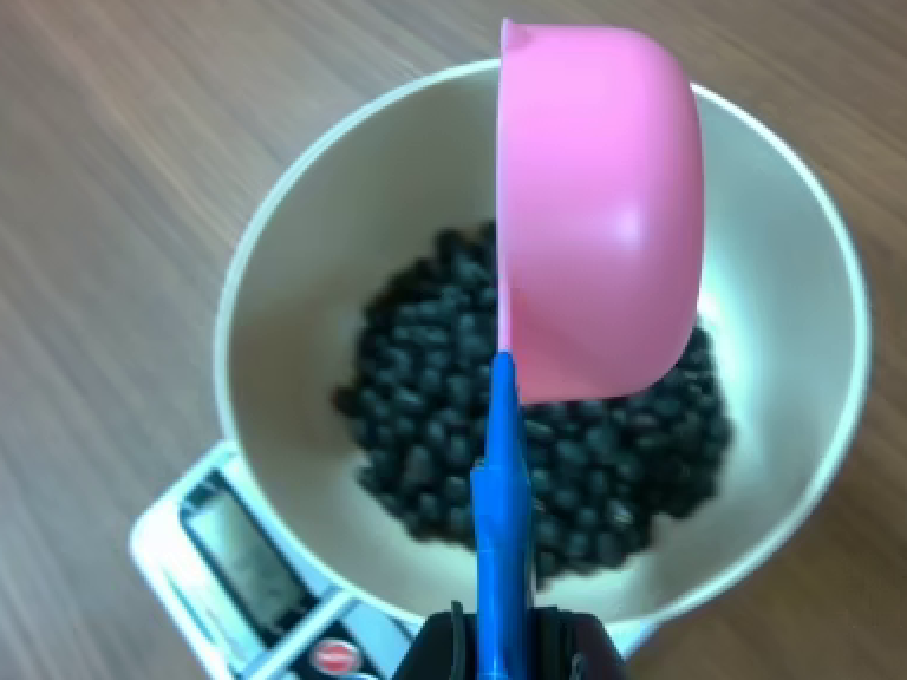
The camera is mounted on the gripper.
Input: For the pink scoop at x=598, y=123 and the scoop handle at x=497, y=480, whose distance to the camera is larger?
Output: the pink scoop
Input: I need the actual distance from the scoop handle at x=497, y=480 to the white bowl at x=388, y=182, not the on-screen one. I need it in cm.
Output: 17.8 cm
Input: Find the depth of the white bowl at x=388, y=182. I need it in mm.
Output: 247 mm
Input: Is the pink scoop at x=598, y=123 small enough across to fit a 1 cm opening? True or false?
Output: false
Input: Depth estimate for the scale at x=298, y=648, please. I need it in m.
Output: 0.255 m
